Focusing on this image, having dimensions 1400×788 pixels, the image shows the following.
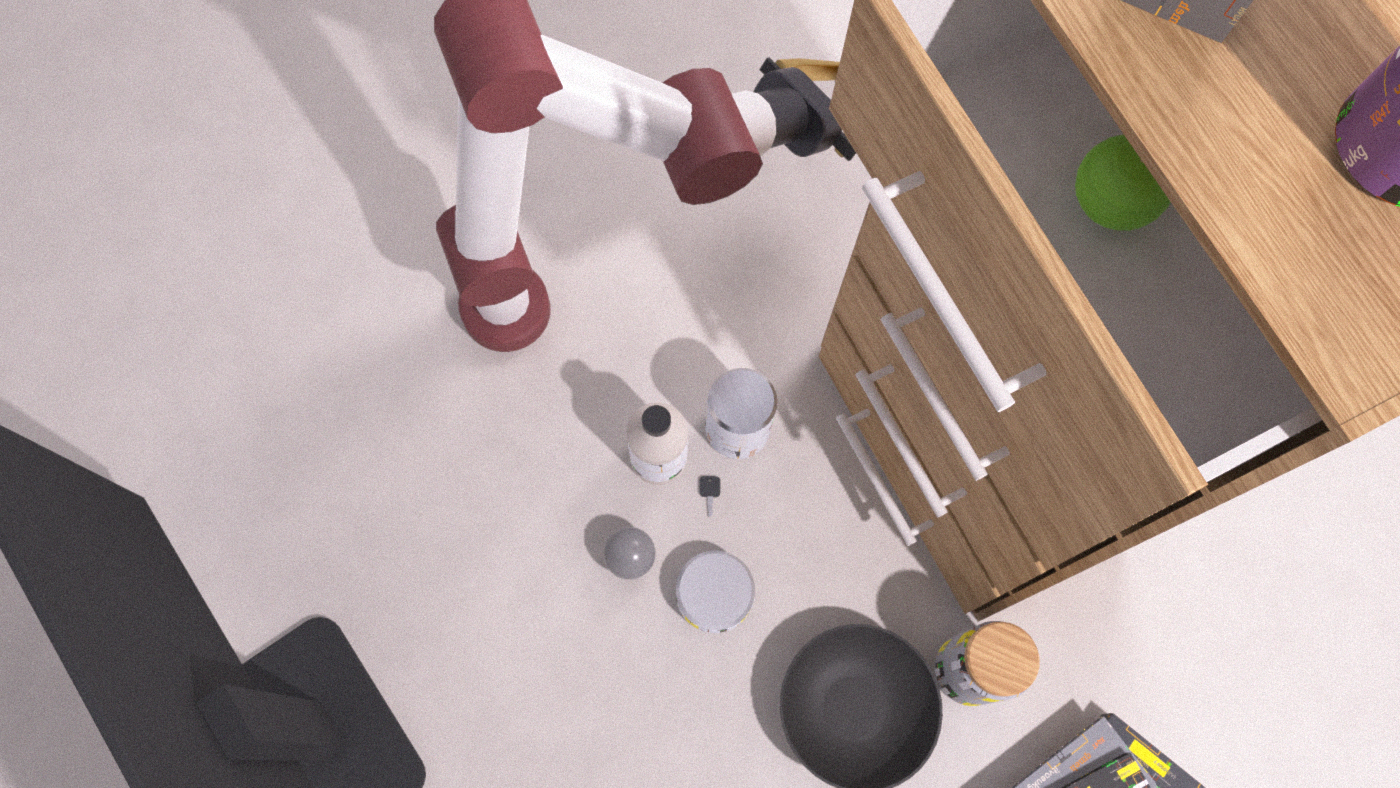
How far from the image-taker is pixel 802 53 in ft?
4.825

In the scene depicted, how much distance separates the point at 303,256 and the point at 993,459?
34.13 inches

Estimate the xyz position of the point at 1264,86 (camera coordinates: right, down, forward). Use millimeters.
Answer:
(306, -167, 620)

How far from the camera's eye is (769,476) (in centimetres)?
129.6

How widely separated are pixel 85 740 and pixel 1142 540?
1.061 meters

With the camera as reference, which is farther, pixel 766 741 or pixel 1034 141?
pixel 766 741

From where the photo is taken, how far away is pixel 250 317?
52.89 inches

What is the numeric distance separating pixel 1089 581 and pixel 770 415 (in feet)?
1.335

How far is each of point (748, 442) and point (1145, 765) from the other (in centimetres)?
52.5

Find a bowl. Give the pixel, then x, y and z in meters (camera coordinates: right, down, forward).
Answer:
[861,707], at (0.172, 0.333, 1.215)

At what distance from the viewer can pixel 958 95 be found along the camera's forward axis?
2.551ft

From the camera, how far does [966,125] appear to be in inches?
24.48

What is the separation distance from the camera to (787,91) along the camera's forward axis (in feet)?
3.473

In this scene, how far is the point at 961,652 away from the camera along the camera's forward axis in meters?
1.120

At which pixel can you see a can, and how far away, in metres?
[740, 413], 1.203 metres

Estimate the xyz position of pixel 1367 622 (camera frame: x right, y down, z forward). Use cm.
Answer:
(73.4, 25.1, 125.7)

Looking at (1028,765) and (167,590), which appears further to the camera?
(1028,765)

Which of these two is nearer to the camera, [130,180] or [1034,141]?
[1034,141]

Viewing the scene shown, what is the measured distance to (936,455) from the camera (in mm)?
1098
